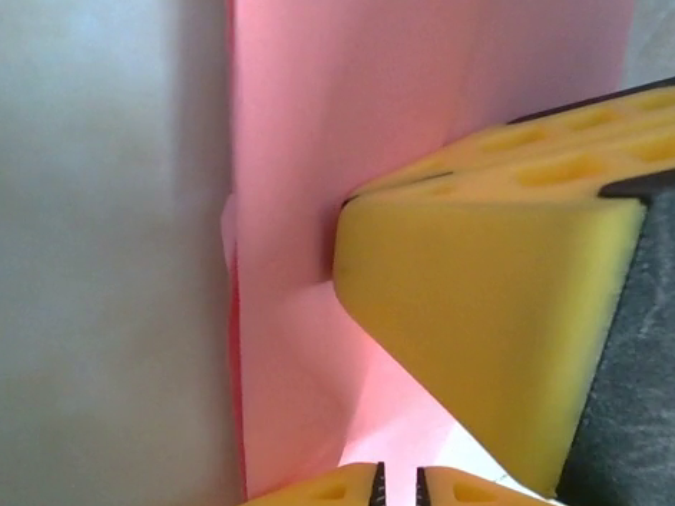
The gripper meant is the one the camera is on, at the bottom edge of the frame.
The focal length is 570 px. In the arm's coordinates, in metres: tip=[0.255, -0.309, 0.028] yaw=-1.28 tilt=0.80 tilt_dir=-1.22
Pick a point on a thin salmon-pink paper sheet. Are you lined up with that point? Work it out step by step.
Thin salmon-pink paper sheet: at (380, 48)
Where the gripper would land if it went straight down: (348, 453)
Error right in the image ≈ 0.008 m
Error up in the image ≈ 0.068 m
Image right, in the arm's axes = (cos(yaw), sin(yaw)) = (cos(-1.28), sin(-1.28)) = (0.287, -0.958)
Image up, in the arm's axes = (-sin(yaw), cos(yaw)) = (0.958, 0.287)
Move = error right × image right + error up × image up = 0.008 × (0.287, -0.958) + 0.068 × (0.958, 0.287) = (0.067, 0.012) m
Target = tip + move = (0.255, -0.309) + (0.067, 0.012) = (0.322, -0.297) m
Distance to move = √(0.067² + 0.012²) = 0.068 m
Lined up (within 0.02 m)? 0.068 ≥ 0.02, so no
